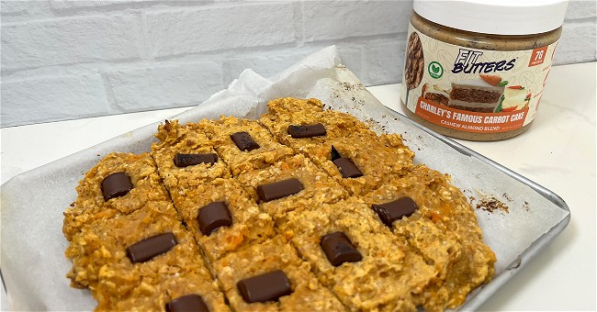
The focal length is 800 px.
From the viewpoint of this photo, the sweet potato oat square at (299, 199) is 430 millimetres away.
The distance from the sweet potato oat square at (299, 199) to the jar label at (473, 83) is 138 millimetres.
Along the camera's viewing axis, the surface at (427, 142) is 493 millimetres out.
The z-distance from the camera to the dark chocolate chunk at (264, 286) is 382 millimetres.
